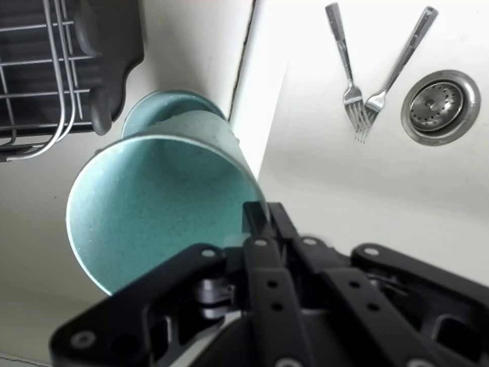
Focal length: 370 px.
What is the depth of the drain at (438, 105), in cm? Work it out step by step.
Actual size ≈ 11.2 cm
Opposite edges: (416, 83), (465, 132)
Size in the image = √((465 − 416)² + (132 − 83)²) = 69 px
Depth = focal length × actual size ÷ size in the image = 370 × 11.2 ÷ 69 = 60.1 cm
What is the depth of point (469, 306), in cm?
9.7
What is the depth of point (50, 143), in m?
0.316
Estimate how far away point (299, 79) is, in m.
0.561
